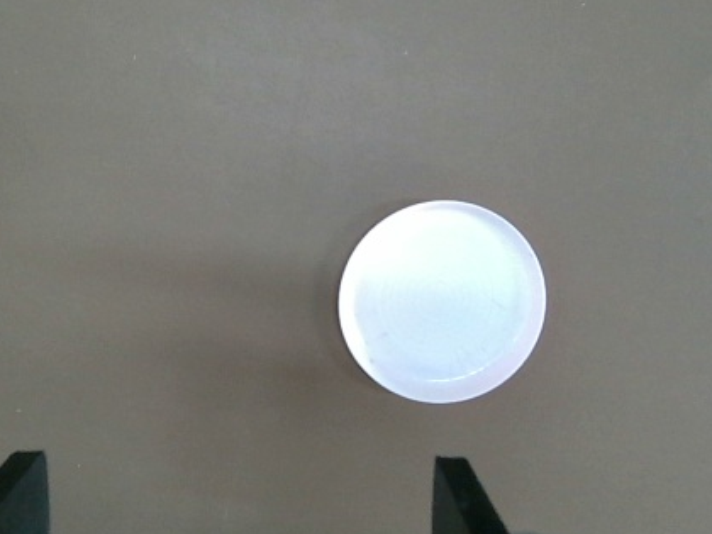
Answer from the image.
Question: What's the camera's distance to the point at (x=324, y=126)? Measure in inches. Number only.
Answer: 23.0

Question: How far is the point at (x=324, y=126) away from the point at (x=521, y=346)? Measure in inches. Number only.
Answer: 10.6

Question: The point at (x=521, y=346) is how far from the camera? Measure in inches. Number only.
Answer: 24.4

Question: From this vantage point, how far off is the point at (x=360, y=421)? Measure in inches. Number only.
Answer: 24.9

